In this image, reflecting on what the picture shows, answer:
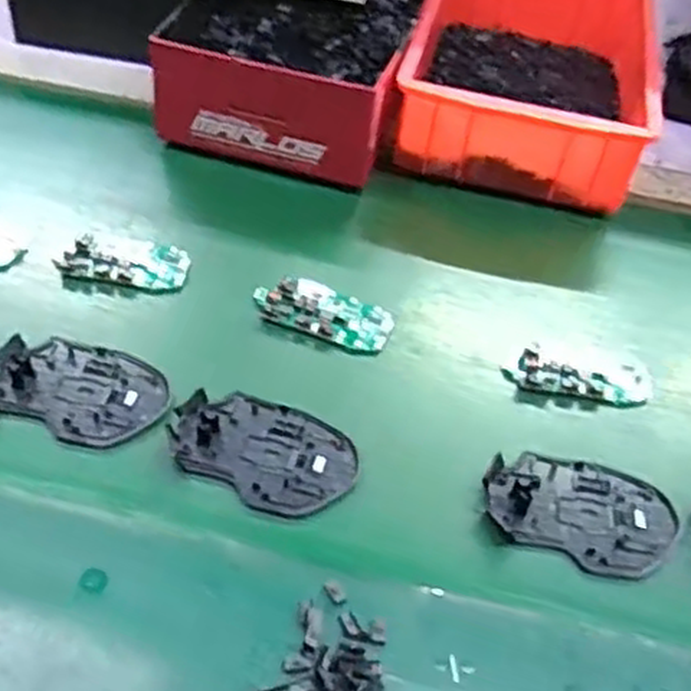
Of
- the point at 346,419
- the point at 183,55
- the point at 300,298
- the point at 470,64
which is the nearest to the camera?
the point at 346,419

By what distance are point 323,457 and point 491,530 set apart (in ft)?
0.361

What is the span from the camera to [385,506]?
20.16 inches

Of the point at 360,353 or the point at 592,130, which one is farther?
the point at 592,130

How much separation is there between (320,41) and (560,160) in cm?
23.7

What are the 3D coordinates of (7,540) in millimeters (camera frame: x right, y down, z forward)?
(-189, 109, 477)

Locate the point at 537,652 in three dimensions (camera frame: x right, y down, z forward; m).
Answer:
(0.102, 0.164, 0.461)

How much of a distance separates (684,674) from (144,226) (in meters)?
0.484

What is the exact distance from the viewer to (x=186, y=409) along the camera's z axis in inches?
21.45

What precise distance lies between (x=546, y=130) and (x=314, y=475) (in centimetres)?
33.9

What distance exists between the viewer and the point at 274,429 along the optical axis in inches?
21.41

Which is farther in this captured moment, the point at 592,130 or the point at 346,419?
the point at 592,130

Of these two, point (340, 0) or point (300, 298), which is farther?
point (340, 0)

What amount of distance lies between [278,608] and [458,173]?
41.1 centimetres

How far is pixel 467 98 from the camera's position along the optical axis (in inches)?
26.51

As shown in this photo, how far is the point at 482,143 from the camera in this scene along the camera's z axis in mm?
695

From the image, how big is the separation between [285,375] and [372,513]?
0.392ft

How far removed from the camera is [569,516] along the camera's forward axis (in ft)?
1.710

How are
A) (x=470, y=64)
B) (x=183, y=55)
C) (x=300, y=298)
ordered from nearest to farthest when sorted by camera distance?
(x=300, y=298), (x=183, y=55), (x=470, y=64)

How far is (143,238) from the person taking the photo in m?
0.663

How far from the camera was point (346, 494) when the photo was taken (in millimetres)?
517

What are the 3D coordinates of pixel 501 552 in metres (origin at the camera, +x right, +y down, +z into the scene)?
(0.090, 0.120, 0.501)

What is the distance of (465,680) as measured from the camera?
1.468 feet
